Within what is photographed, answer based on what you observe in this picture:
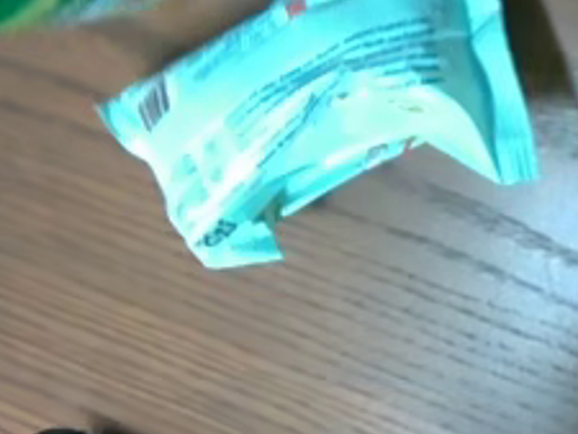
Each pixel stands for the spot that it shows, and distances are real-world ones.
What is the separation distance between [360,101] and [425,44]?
0.021 metres

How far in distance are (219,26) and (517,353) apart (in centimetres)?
13.5

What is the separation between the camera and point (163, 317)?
0.311 meters

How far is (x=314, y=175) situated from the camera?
0.759ft

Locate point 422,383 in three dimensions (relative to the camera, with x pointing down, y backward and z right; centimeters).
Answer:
(5.4, -27.0, 4.3)

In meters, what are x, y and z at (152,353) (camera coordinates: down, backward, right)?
(0.048, -0.318, -0.046)

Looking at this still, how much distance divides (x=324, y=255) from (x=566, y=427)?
93mm

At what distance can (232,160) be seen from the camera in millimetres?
221

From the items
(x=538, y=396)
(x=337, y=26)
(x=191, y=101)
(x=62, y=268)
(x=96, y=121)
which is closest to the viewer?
(x=337, y=26)

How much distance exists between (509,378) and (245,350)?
0.093 metres

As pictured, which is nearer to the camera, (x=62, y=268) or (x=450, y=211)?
(x=450, y=211)

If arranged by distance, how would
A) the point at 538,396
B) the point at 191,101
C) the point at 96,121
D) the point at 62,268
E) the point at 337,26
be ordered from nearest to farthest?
the point at 337,26 < the point at 191,101 < the point at 538,396 < the point at 96,121 < the point at 62,268

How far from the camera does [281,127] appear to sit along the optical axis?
211mm

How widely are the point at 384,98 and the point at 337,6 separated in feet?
0.084

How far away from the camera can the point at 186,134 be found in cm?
22.9

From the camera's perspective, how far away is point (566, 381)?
246mm

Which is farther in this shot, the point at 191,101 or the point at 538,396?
the point at 538,396

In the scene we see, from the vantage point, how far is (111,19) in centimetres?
28.2

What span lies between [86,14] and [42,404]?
17.2cm

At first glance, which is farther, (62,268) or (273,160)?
(62,268)

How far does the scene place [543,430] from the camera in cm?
25.4

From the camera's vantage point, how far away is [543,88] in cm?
22.3

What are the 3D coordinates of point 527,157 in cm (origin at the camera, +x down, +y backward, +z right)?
(-1.4, -20.0, 5.9)
